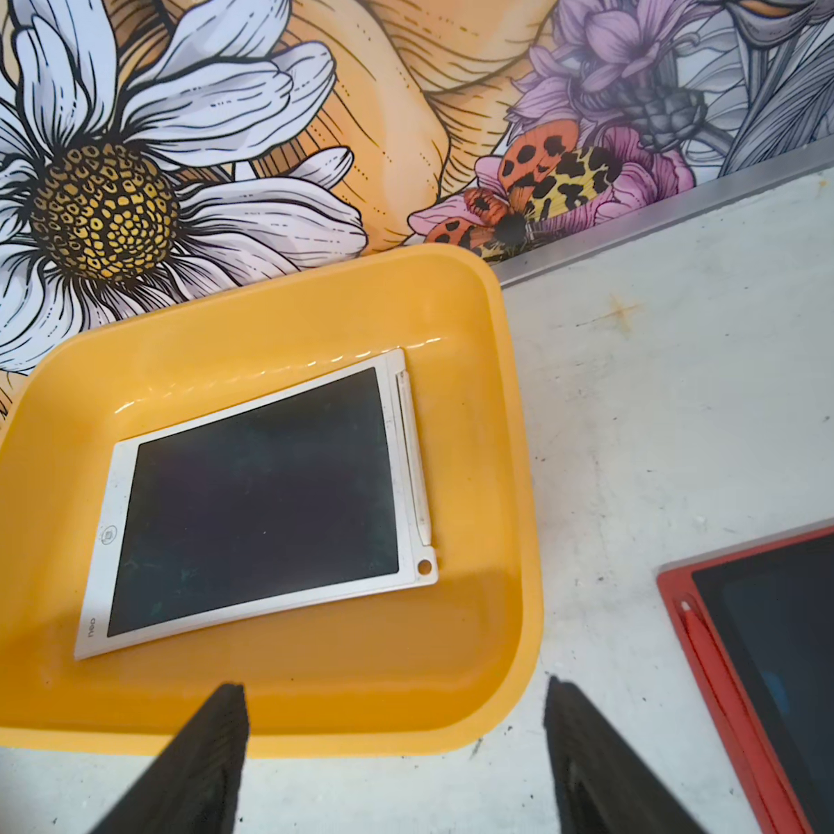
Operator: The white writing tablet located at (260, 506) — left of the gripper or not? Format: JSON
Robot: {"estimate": true}
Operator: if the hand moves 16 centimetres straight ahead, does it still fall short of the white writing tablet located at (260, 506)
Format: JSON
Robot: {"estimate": true}
